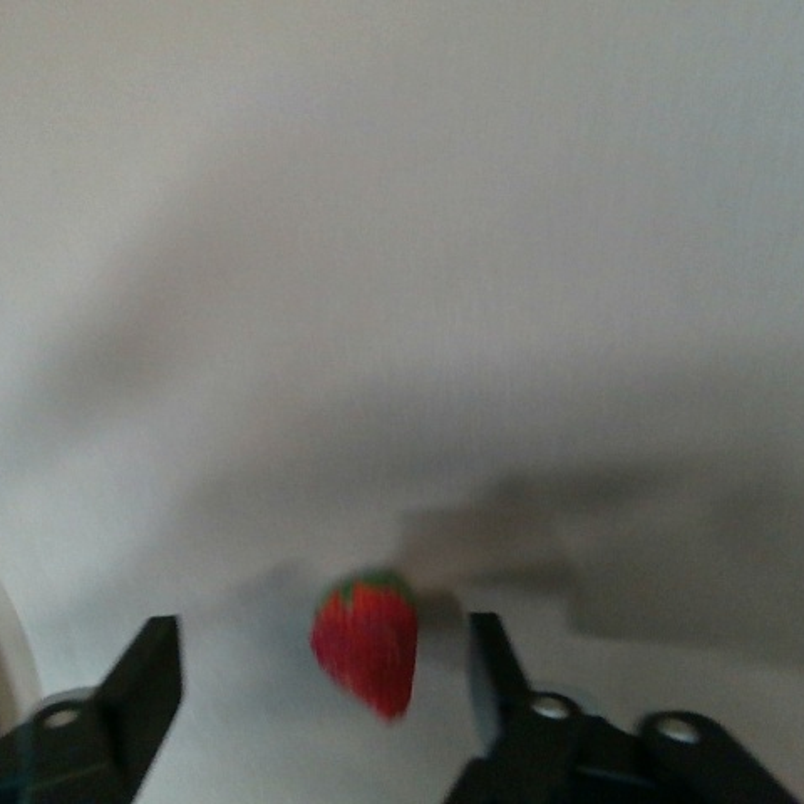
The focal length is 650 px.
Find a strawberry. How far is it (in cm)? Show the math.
Pixel: (365, 645)
Opposite edges: (364, 573), (364, 704)
Span in the image = 704 - 573 = 131 px
Physical span ≈ 3.7 cm
Depth = focal length · physical span / span in the image = 650 · 3.7 / 131 = 18.4 cm
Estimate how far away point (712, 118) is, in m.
0.13
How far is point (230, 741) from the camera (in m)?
0.26
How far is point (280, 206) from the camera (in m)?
0.20
